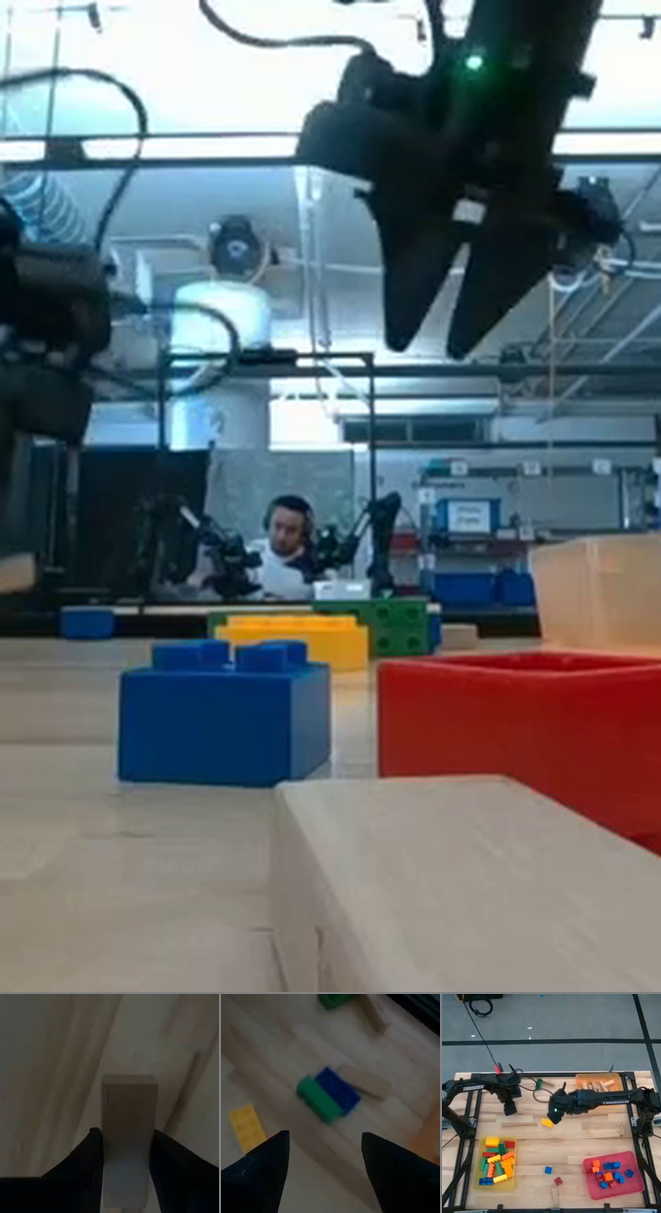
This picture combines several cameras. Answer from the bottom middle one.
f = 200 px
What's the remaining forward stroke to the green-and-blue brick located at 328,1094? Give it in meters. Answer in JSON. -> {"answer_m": 0.143}
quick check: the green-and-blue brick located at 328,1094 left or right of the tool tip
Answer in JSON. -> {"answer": "right"}
